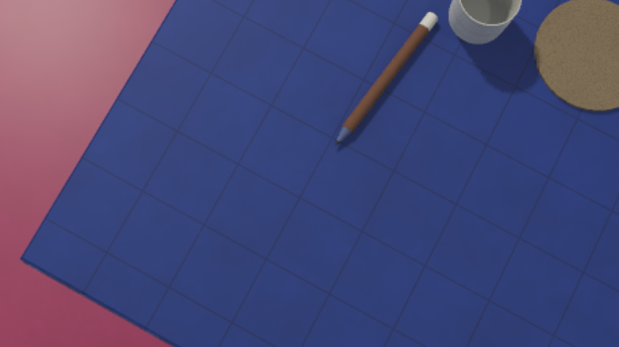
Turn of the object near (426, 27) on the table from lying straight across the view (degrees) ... 54 degrees
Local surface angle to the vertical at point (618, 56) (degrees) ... 90 degrees
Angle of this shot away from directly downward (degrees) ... 13 degrees
